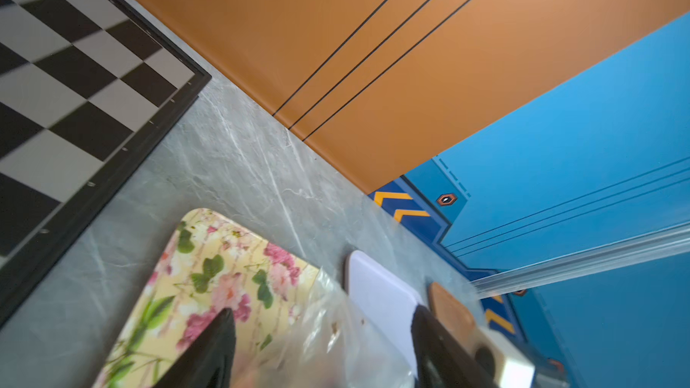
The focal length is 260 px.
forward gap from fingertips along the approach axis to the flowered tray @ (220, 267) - 119 mm
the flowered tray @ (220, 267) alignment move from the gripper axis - 100 mm to the left, 96 mm down
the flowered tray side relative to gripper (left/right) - Left
